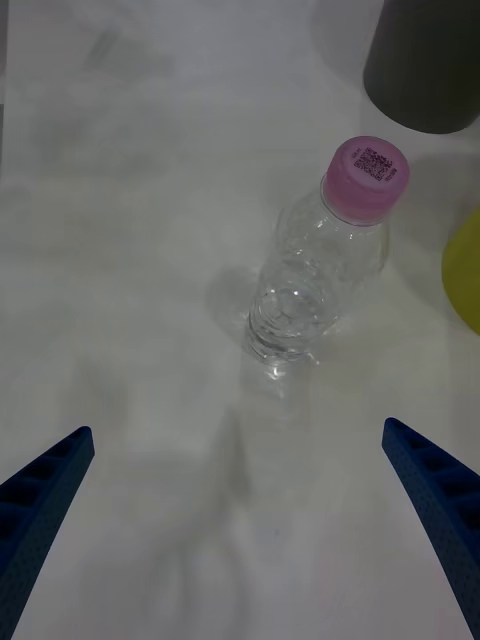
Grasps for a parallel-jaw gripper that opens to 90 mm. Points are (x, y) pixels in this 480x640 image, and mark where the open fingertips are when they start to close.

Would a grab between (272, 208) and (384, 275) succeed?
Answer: No

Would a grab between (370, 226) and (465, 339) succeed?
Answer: No

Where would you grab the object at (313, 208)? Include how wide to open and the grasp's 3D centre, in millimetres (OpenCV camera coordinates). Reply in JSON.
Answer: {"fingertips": [[286, 189], [397, 251]], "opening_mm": 59, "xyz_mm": [49, -48, 183]}

